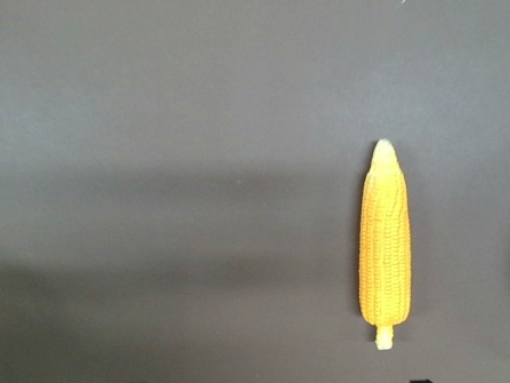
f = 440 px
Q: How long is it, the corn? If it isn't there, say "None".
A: Roughly 0.204 m at its longest.
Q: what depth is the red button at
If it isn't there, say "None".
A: None
